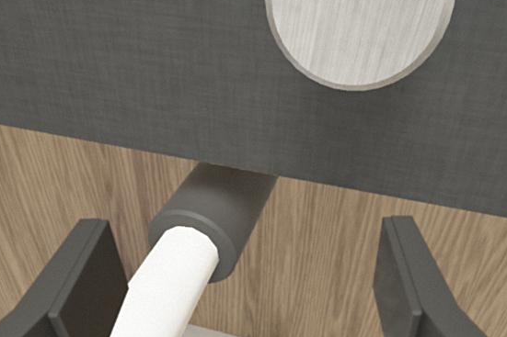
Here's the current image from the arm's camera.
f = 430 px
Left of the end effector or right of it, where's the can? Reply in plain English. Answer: Right, judging by the image.
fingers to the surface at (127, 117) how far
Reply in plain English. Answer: It measures 28.9 centimetres.
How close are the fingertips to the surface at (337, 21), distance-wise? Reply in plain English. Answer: That's about 10.8 centimetres.
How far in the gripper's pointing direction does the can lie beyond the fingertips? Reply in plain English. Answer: 9.6 centimetres more.
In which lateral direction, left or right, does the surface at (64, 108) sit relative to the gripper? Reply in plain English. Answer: Left, as far as I can tell.
